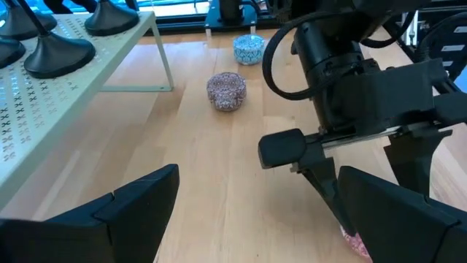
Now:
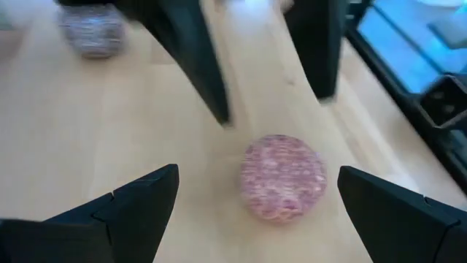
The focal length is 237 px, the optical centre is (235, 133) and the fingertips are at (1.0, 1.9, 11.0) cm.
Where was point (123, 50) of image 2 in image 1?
[243, 105]
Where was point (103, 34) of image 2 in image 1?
[234, 96]
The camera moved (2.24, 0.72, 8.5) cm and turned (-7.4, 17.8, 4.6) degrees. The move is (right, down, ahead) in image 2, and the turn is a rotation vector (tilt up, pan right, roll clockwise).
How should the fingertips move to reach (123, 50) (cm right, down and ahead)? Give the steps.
Match in image 1: (243, 105)
Lens distortion: small
Corrected for the turn = (243, 105) rotated by (7.4, -17.8, -4.6) degrees = (163, 74)
Parallax in x = 163 - 123 = 40 px
Pixels from centre = 163 - 235 = -72 px
Depth = (focal length * move right - pixels from centre * move ahead) / parallax = (237 * 2.24 - (-72) * 8.5) / 40 = (530.88 - (-612)) / 40 = 1142.88 / 40 = 28.6 cm
Right of the camera ~ -13.6 cm
Down from the camera ~ -10.1 cm
Offset = (right, down, depth) - fingertips = (-13.6, -10.1, 28.6) - (1.0, 1.9, 11.0) = (-14.6, -12.0, 17.6) cm
Between the fingers? no
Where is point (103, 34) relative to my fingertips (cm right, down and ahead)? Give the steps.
Match in image 1: (234, 96)
Lens distortion: small
Corrected for the turn = (234, 96) rotated by (7.4, -17.8, -4.6) degrees = (152, 64)
Parallax in x = 152 - 103 = 49 px
Pixels from centre = 152 - 235 = -83 px
Depth = (focal length * move right - pixels from centre * move ahead) / parallax = (237 * 2.24 - (-83) * 8.5) / 49 = (530.88 - (-705.5)) / 49 = 1236.38 / 49 = 25.2 cm
Right of the camera ~ -14.1 cm
Down from the camera ~ -10.7 cm
Offset = (right, down, depth) - fingertips = (-14.1, -10.7, 25.2) - (1.0, 1.9, 11.0) = (-15.1, -12.6, 14.2) cm
Between the fingers? no
